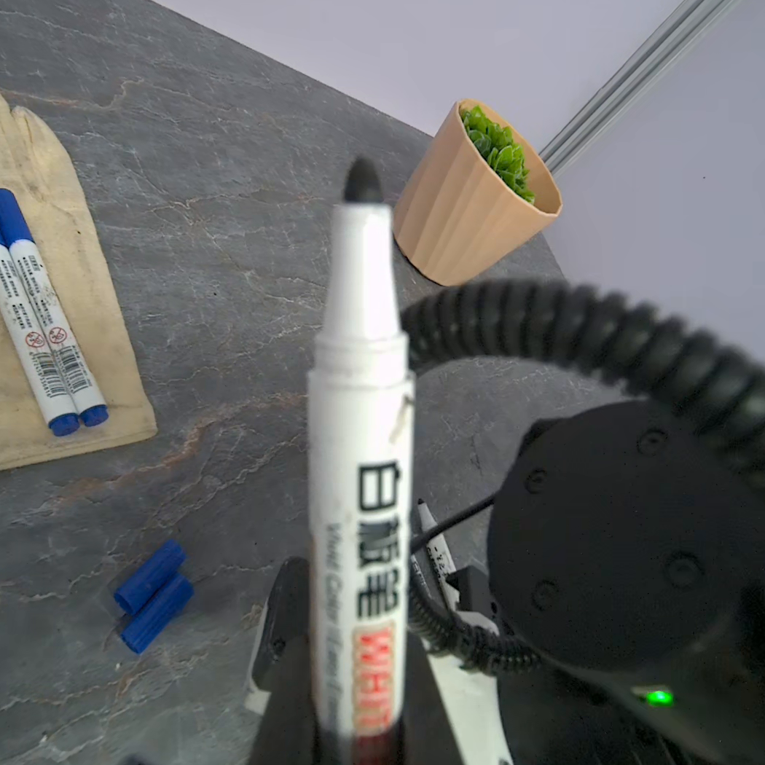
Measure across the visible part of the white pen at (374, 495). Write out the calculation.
Real size ≈ 1.2 cm
Opposite edges: (309, 495), (411, 495)
Apparent size = 411 − 309 = 102 px
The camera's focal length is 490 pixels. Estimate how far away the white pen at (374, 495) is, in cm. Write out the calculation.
Distance = focal length × real size ÷ apparent size = 490 × 1.2 ÷ 102 = 5.8 cm
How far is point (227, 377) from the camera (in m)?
0.324
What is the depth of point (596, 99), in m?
0.759
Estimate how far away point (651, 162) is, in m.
0.708
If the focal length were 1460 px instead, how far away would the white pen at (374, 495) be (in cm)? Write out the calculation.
Distance = focal length × real size ÷ apparent size = 1460 × 1.2 ÷ 102 = 17.2 cm
